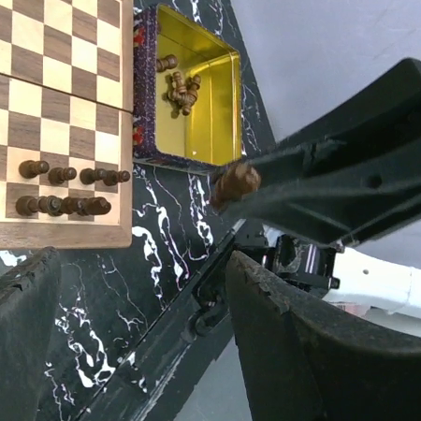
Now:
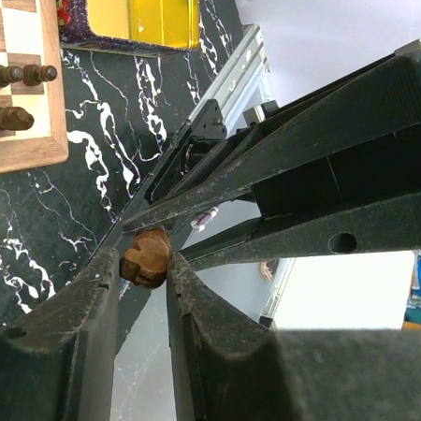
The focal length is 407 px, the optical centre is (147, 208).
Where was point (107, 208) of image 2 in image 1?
[158, 296]
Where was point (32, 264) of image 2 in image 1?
[92, 334]
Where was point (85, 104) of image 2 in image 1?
[147, 206]
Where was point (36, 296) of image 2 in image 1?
[91, 364]
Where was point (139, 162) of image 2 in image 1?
[189, 260]
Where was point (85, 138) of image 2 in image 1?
[145, 233]
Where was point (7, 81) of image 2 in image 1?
[93, 179]
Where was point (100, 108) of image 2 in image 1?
[158, 210]
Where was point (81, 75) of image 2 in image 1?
[146, 183]
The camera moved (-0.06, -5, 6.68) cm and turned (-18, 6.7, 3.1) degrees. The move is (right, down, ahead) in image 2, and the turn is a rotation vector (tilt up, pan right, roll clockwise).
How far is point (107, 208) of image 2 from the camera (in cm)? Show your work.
In image 1: (158, 296)
Lens distortion: small
With the camera's turn undone = (158, 296) rotated by (18, -6.7, -3.1) degrees = (111, 167)
Disparity in y = 167 - 208 = -41 px
Pixels from centre = 167 - 208 = -41 px
Depth = (focal length · move down - pixels from centre · move ahead) / disparity = (407 · (-5) - (-41) · 6.68) / (-41) = (-2035 - (-273.88)) / (-41) = -1761.12 / (-41) = 43.0 cm
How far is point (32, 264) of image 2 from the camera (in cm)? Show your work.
In image 1: (92, 334)
Lens distortion: small
With the camera's turn undone = (92, 334) rotated by (18, -6.7, -3.1) degrees = (49, 207)
Disparity in y = 207 - 264 = -57 px
Pixels from centre = 207 - 208 = -1 px
Depth = (focal length · move down - pixels from centre · move ahead) / disparity = (407 · (-5) - (-1) · 6.68) / (-57) = (-2035 - (-6.68)) / (-57) = -2028.32 / (-57) = 35.6 cm
